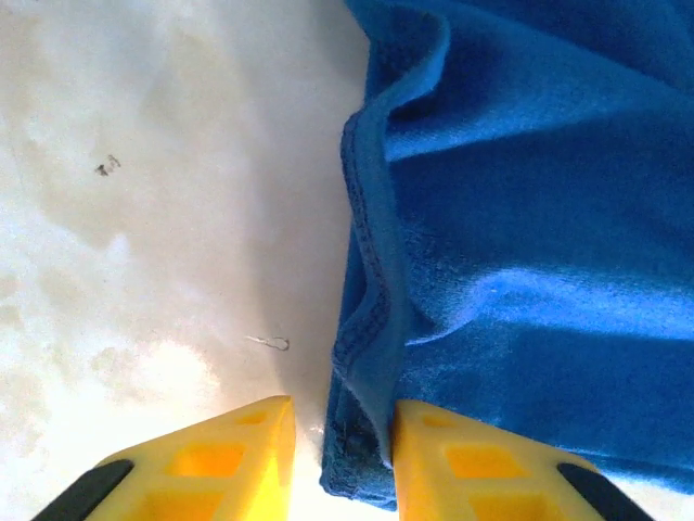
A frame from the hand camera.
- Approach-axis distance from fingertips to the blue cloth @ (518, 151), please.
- 24 millimeters
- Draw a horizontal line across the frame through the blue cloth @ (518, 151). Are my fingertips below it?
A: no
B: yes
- B
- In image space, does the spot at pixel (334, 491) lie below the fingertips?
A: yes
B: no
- A
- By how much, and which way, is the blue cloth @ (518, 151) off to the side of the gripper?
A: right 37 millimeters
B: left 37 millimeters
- A
